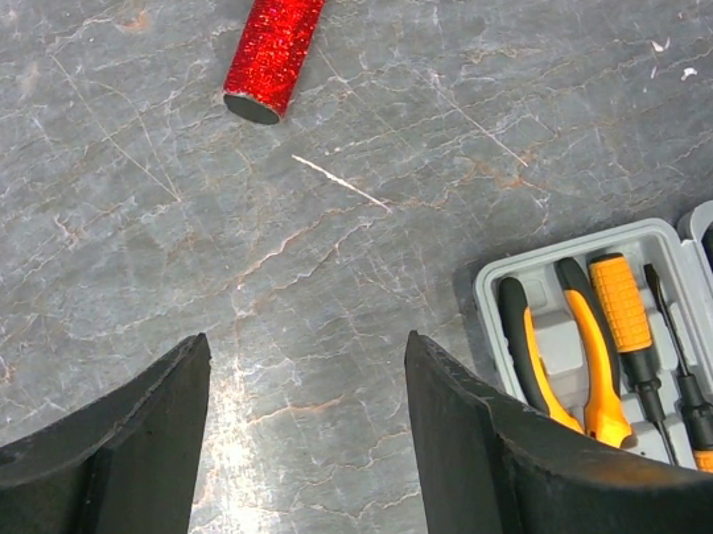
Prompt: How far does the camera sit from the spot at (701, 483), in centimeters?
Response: 4.3

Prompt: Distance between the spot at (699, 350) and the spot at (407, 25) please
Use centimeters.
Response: 25.8

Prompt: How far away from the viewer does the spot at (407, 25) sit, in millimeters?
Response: 367

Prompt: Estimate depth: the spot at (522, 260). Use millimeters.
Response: 330

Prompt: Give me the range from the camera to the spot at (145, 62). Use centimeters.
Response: 35.3

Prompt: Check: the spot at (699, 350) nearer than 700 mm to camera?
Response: yes

